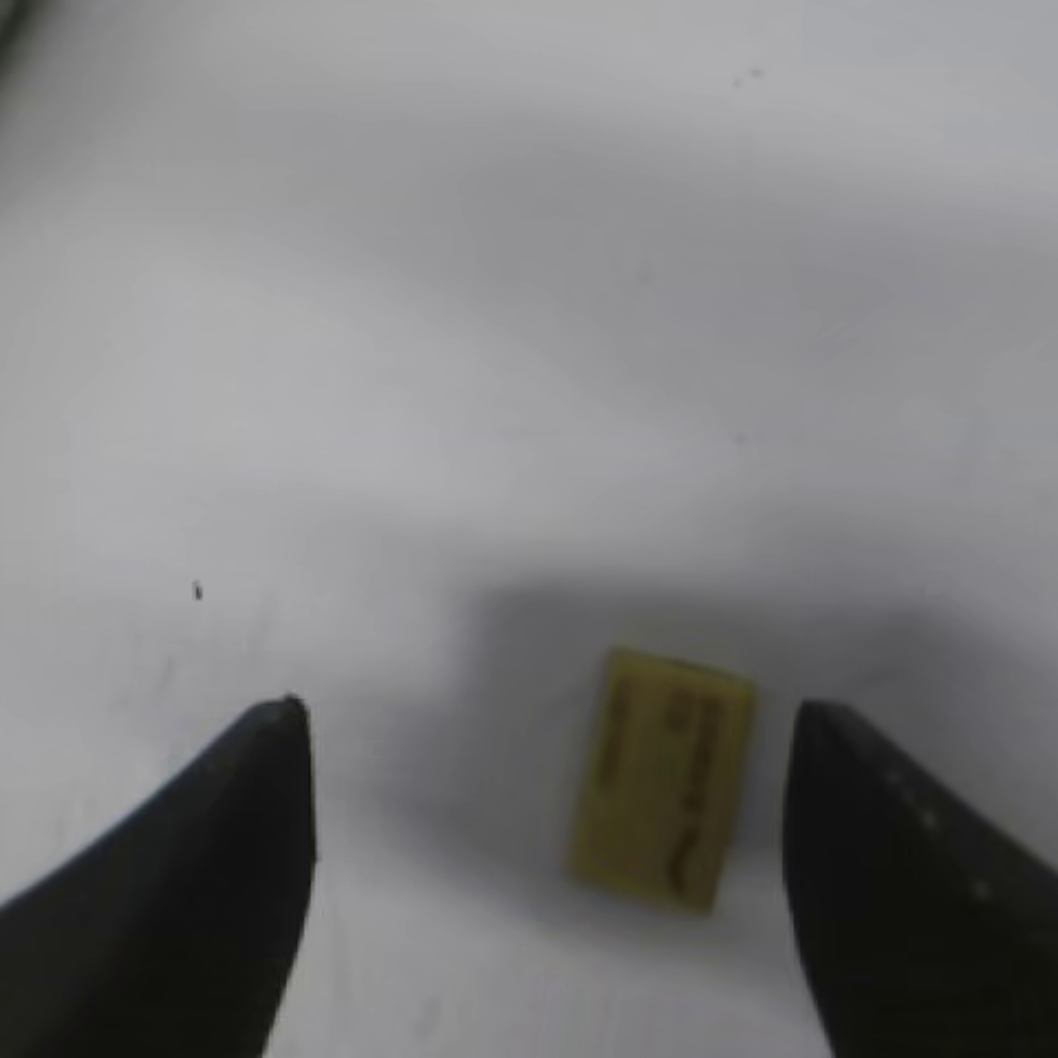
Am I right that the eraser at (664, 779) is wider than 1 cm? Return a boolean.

True

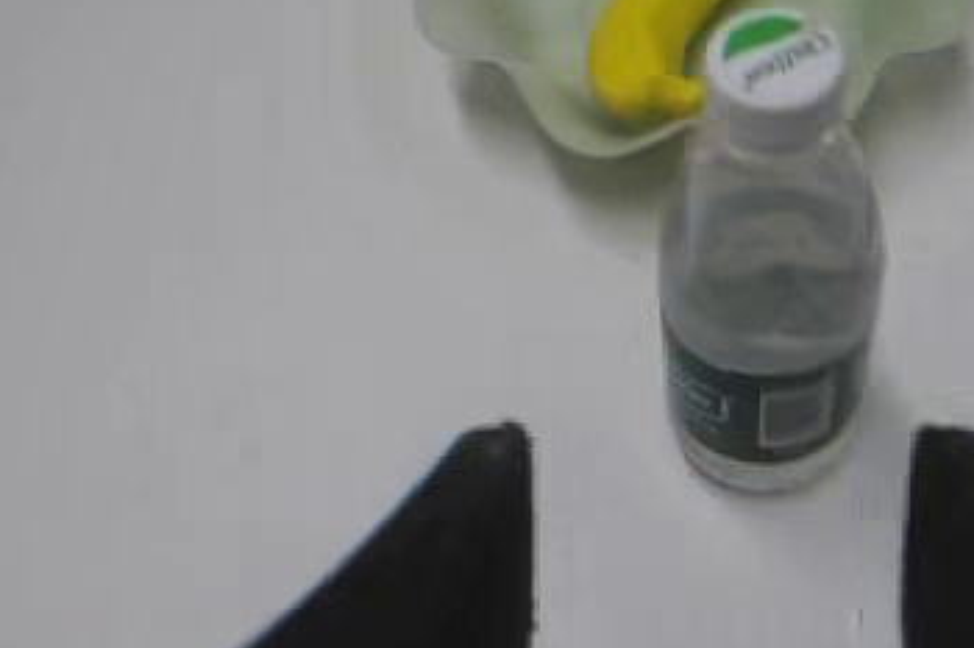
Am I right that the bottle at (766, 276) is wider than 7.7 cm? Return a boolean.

False

